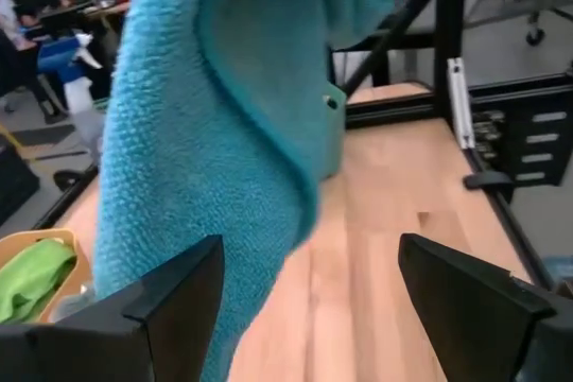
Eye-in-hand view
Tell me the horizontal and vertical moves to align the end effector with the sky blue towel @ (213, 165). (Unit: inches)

1.2 to the left, 1.0 up

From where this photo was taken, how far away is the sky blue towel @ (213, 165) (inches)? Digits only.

4.5

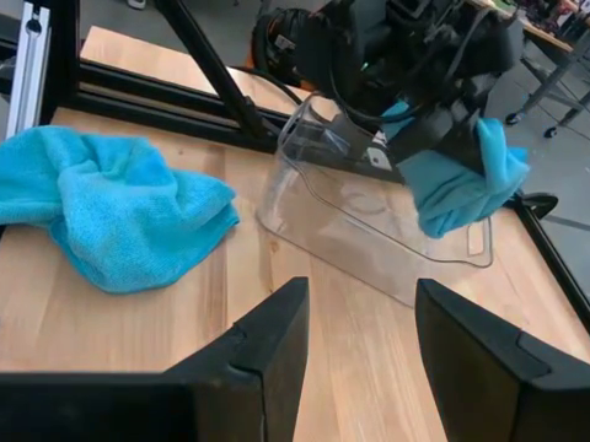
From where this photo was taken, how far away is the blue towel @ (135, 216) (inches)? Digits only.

12.3

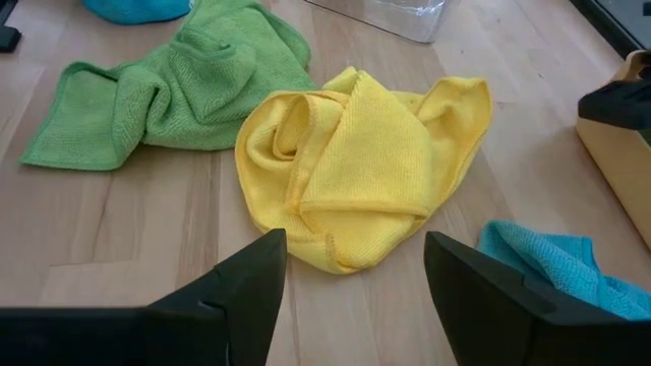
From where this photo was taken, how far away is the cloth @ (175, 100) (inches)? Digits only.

9.0

